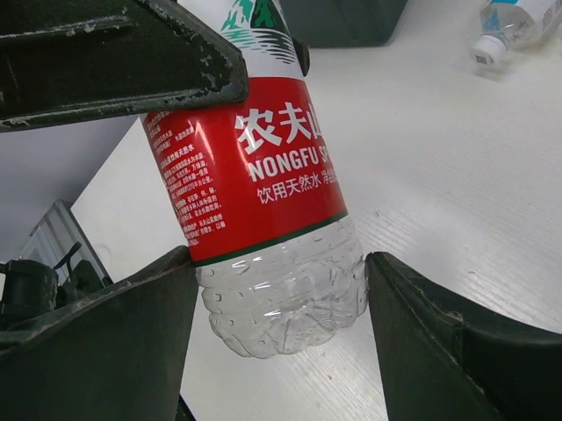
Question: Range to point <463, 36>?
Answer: 42.0 centimetres

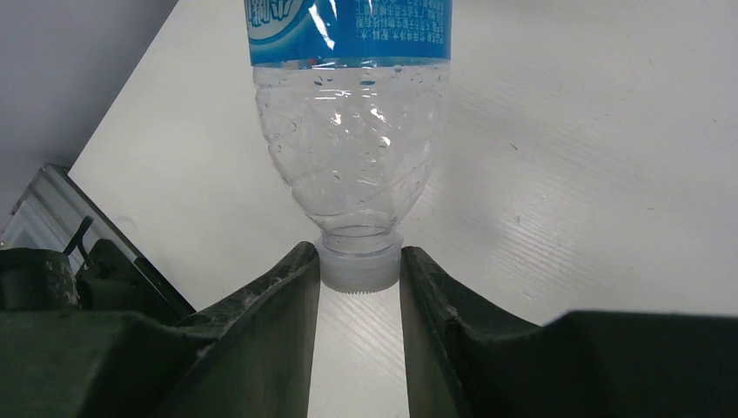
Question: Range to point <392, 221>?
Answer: 12.2 centimetres

